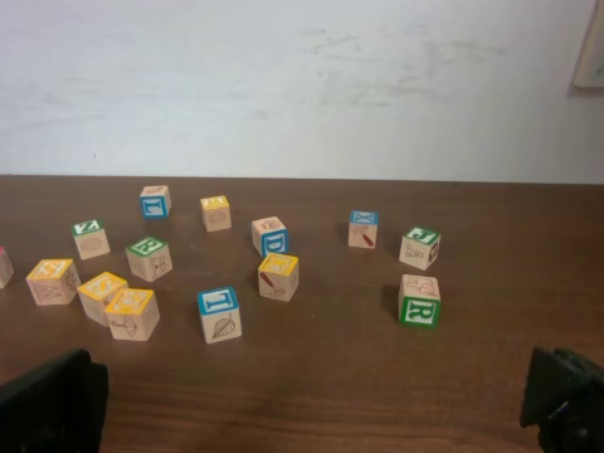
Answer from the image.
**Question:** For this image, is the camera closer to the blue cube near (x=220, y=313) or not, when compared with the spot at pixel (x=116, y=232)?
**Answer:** Yep.

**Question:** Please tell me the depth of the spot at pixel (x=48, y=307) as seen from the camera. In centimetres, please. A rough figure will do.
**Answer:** The depth is 37 centimetres.

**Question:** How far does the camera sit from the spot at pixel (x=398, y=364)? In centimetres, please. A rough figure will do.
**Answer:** Somewhere near 31 centimetres.

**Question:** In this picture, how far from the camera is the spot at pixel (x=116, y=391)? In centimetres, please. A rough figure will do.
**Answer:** Around 29 centimetres.

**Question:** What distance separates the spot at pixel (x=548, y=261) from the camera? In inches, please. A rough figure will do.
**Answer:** Estimated at 17 inches.

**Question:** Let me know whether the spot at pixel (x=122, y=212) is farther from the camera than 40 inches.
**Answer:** Nope.

